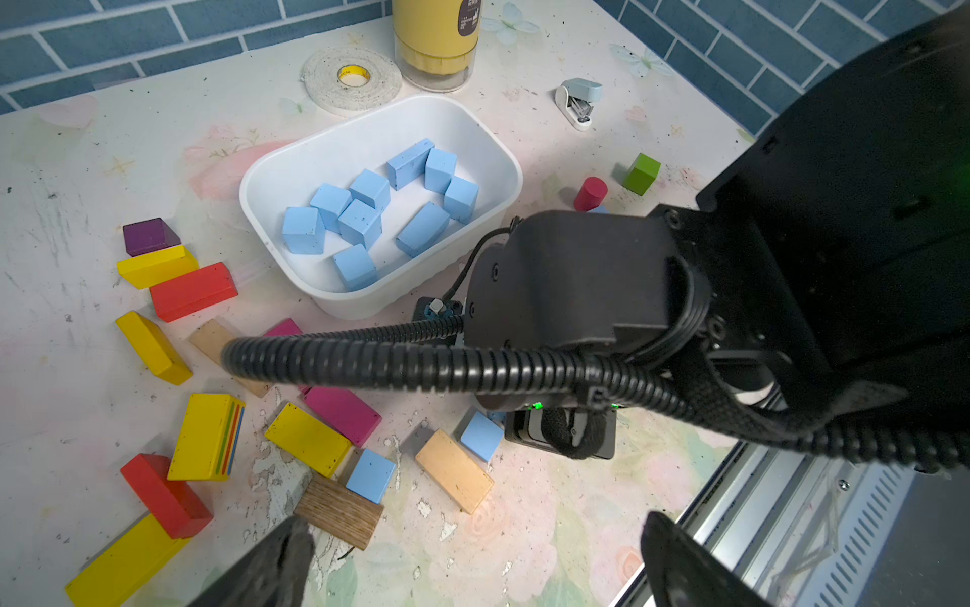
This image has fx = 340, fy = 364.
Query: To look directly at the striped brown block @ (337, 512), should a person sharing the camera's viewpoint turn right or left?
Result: Left
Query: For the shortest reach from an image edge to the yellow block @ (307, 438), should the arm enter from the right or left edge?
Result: Left
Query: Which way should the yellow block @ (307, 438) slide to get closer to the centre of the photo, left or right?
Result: Right
